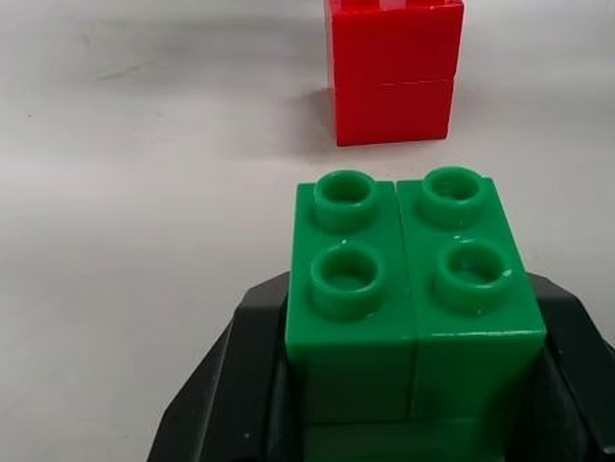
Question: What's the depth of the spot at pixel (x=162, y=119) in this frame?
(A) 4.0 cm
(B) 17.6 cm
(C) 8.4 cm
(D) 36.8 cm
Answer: (B)

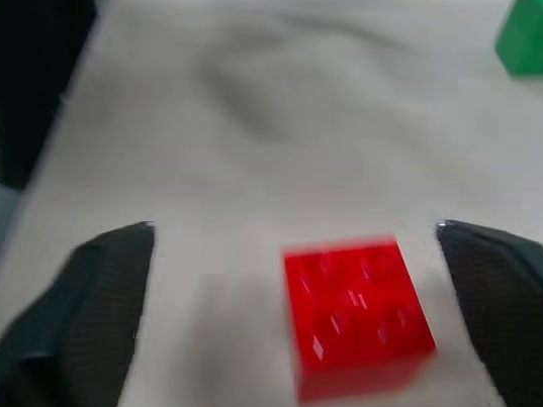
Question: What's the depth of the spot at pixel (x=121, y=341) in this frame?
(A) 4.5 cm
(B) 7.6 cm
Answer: (B)

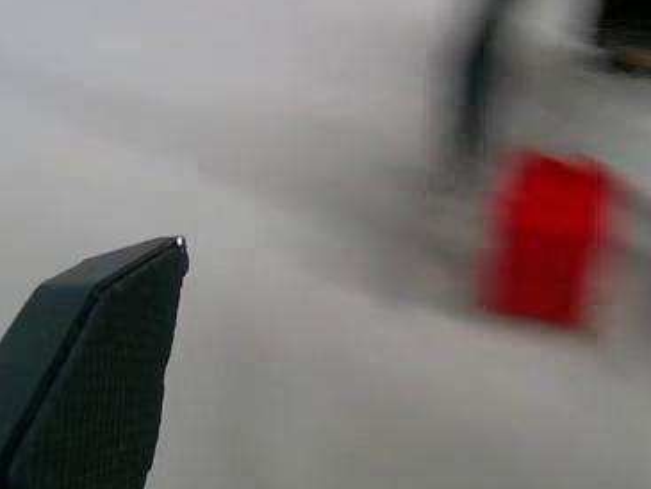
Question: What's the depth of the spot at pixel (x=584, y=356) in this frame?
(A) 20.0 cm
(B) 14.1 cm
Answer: (A)

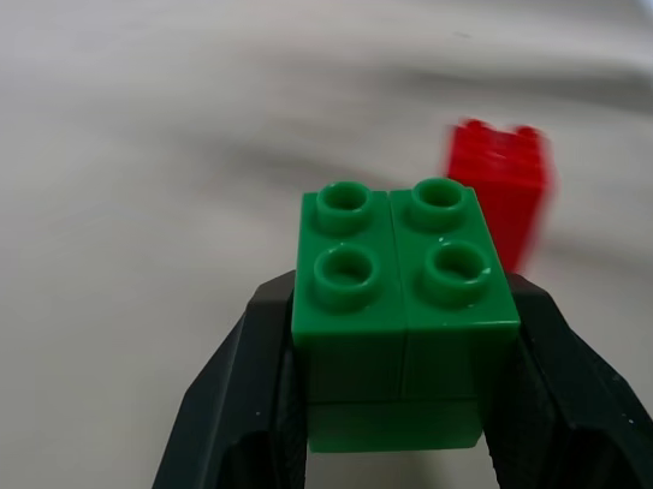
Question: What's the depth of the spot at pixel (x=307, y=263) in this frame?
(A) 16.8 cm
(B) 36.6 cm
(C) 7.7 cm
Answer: (C)

